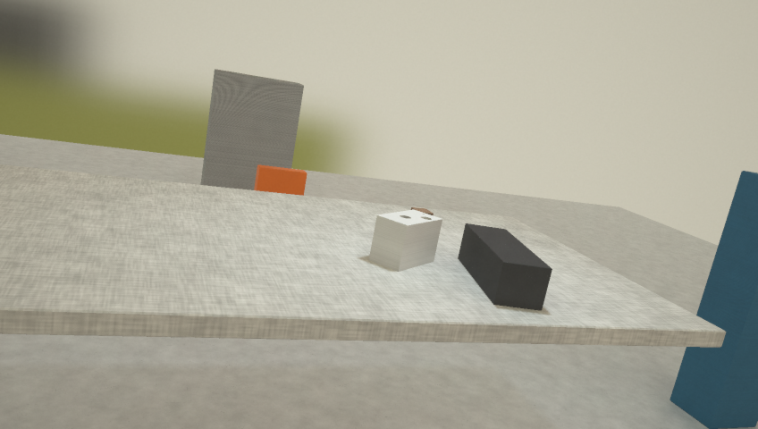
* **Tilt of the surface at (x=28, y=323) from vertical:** 0°
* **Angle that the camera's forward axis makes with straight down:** 77°
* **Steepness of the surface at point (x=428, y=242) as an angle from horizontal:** 90°
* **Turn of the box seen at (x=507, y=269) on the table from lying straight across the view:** 83°
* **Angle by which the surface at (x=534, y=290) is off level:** 90°
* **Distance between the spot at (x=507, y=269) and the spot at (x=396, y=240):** 18.4 cm
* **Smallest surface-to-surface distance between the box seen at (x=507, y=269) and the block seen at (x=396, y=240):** 5.4 cm
